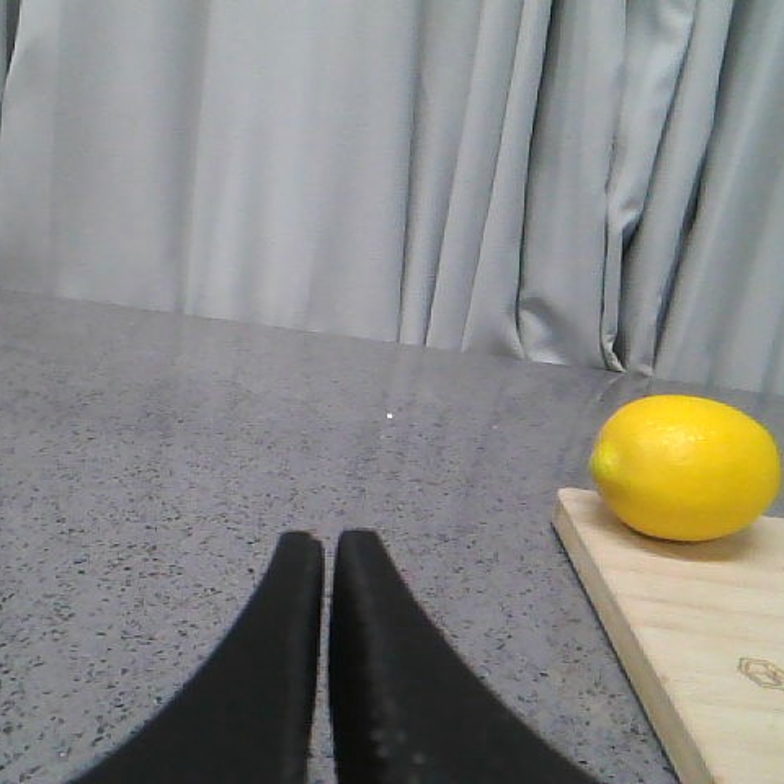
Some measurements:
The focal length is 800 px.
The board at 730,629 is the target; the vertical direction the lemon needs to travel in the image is down.
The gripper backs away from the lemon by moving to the left.
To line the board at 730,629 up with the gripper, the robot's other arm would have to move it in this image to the left.
